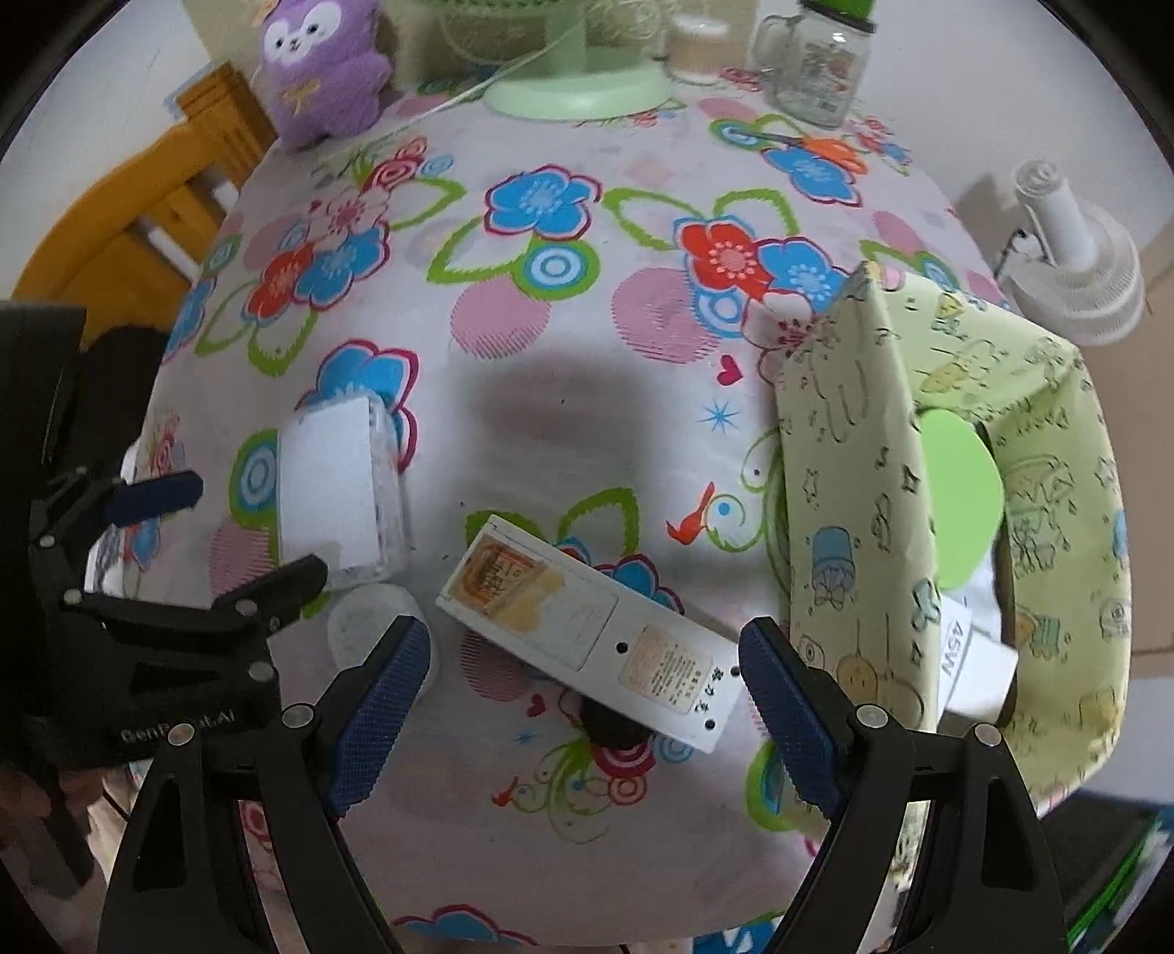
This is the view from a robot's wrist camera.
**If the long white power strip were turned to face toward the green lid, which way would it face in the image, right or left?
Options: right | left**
right

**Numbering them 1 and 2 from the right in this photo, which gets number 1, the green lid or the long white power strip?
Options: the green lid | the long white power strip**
the green lid

